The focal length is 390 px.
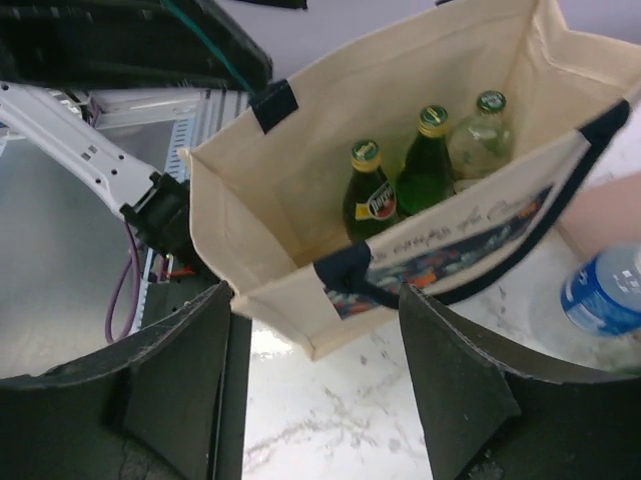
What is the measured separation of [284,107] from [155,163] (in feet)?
1.35

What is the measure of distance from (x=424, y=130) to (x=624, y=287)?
0.669ft

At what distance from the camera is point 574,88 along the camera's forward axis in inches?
12.24

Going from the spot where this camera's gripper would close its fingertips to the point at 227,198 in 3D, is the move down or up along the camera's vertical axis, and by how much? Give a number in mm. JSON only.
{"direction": "up", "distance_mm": 55}

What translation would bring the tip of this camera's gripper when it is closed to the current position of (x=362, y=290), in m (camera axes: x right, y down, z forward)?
(0.032, 0.014, 0.125)

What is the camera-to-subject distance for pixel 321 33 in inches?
23.48

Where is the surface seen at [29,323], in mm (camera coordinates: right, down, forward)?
(-416, 119, 556)

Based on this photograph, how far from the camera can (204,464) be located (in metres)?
0.11

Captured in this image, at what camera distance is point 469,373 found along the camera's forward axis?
7.9 cm

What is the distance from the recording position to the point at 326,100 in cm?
34.3

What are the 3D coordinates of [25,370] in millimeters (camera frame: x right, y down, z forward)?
(-398, 176, 526)

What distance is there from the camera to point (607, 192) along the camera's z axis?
48.4cm

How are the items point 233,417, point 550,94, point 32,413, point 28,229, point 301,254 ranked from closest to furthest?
1. point 32,413
2. point 550,94
3. point 233,417
4. point 301,254
5. point 28,229

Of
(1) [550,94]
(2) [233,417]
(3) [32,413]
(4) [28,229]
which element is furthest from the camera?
(4) [28,229]

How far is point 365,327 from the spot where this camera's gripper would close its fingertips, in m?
0.34

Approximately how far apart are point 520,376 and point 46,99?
18.89 inches

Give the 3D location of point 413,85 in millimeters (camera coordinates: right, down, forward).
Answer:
(90, -148, 371)

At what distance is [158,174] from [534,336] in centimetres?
45.6

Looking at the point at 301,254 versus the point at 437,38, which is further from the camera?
the point at 301,254

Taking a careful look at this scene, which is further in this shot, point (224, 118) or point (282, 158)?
point (224, 118)

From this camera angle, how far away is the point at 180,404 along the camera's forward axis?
0.09 m

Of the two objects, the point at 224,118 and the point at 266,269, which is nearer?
the point at 266,269

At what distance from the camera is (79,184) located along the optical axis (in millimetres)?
656

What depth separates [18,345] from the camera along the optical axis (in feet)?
1.78

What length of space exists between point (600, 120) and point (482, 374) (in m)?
0.25

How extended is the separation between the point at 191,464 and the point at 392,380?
376 mm

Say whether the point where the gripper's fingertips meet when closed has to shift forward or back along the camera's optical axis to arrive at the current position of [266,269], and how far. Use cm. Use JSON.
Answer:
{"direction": "forward", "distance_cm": 16.3}
